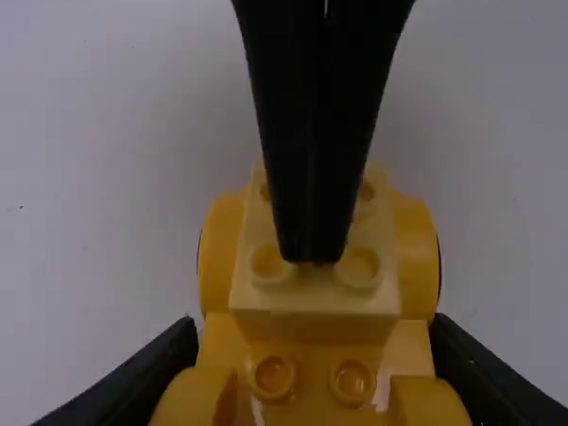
Along the gripper's own axes, the wheeled assembly seen at (316, 298) is offset from the fingertips by 0.0 inches to the right, 1.1 inches up and 0.7 inches back.
